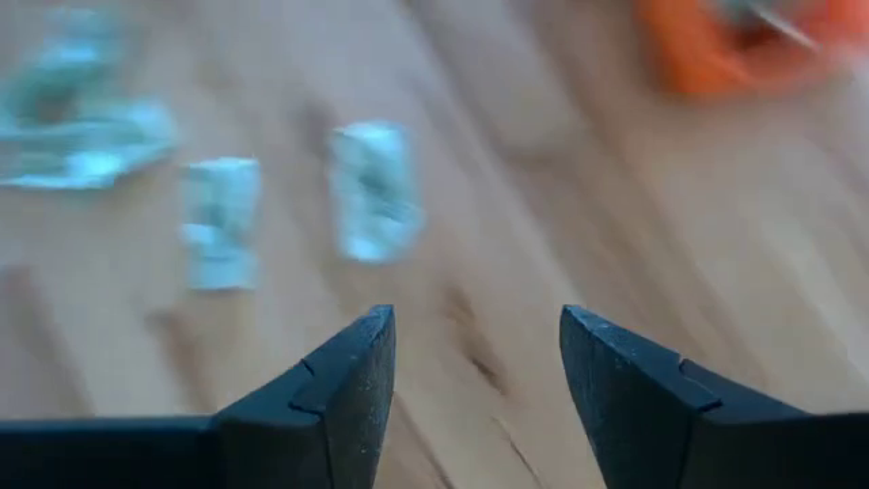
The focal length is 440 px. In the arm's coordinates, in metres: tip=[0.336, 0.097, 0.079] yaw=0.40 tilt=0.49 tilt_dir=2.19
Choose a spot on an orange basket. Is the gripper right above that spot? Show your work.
Orange basket: pixel (720, 59)
Spot straight below the gripper: (486, 312)
Offset right in the image ≈ 0.088 m
Offset up in the image ≈ 0.096 m
Image right, in the arm's axes = (cos(yaw), sin(yaw)) = (cos(0.40), sin(0.40)) = (0.921, 0.389)
Image up, in the arm's axes = (-sin(yaw), cos(yaw)) = (-0.389, 0.921)
Move = offset right · image right + offset up · image up = 0.088 · (0.921, 0.389) + 0.096 · (-0.389, 0.921) = (0.044, 0.123) m
Goal = tip + move = (0.336, 0.097) + (0.044, 0.123) = (0.380, 0.220) m
Length of the move = √(0.044² + 0.123²) = 0.131 m
Lined up (within 0.02 m)? 0.131 ≥ 0.02, so no
